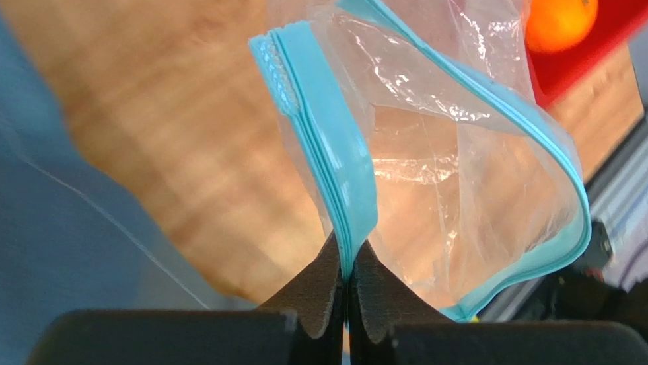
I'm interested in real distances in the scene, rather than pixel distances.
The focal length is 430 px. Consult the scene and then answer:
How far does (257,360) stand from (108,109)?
265 millimetres

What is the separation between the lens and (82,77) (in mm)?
251

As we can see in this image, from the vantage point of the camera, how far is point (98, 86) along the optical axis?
0.256 m

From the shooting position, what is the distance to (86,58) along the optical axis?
9.87 inches

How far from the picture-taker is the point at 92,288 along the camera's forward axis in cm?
17.0

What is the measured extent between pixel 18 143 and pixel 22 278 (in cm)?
5.5

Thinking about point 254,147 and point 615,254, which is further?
point 615,254

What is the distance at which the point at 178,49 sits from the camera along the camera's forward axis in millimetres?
272

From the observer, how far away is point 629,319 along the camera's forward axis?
0.385 metres

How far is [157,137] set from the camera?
275mm

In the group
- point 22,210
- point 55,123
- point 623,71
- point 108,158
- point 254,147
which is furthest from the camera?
point 623,71

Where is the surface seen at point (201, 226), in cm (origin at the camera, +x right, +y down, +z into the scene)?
(-8.2, 3.0, 29.7)

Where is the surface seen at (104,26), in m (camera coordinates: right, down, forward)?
(-0.126, -0.090, 0.252)

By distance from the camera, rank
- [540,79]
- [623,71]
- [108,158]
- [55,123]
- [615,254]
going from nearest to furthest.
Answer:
[55,123], [108,158], [540,79], [623,71], [615,254]

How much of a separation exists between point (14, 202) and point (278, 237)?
183 millimetres

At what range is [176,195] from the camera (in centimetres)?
28.6

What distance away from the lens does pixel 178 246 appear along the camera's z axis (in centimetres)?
29.2

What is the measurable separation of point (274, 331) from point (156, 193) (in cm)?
26.7

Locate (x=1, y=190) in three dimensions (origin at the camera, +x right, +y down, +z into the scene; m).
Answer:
(-0.116, 0.003, 0.160)

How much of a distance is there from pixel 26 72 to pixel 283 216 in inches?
7.27

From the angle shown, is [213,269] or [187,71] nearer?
[187,71]

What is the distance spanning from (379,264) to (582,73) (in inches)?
12.45
